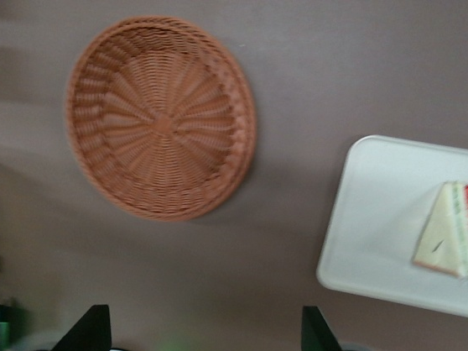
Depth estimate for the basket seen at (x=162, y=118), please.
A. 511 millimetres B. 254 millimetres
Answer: A. 511 millimetres
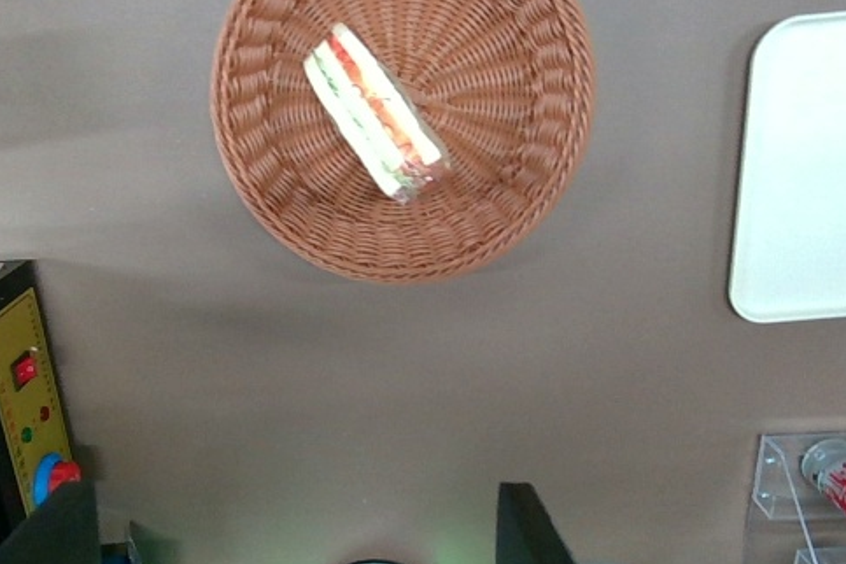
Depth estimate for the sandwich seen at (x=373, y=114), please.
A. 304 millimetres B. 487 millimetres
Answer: B. 487 millimetres
